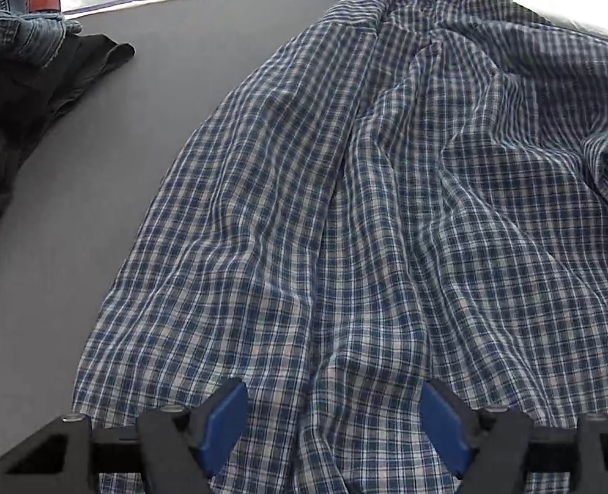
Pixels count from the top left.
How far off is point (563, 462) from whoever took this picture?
Its depth is about 8.0 centimetres.

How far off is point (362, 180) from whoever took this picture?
Its depth is about 31.3 centimetres.

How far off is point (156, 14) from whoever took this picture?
Its depth is about 54.7 centimetres.

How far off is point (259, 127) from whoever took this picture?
Its depth is about 32.2 centimetres.

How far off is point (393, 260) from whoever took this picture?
Its depth is about 27.5 centimetres.

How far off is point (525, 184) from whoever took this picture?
Its depth is about 29.0 centimetres.

